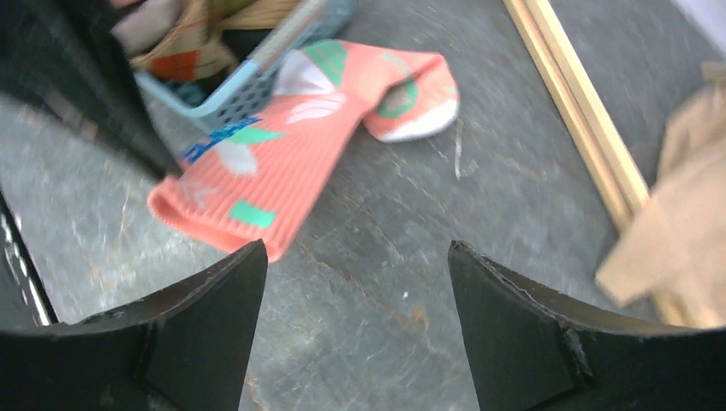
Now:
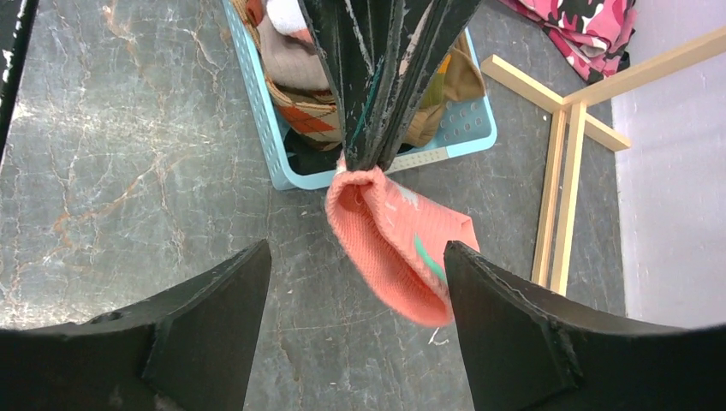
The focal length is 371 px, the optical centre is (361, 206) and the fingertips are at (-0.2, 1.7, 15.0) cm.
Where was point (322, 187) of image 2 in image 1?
[217, 106]
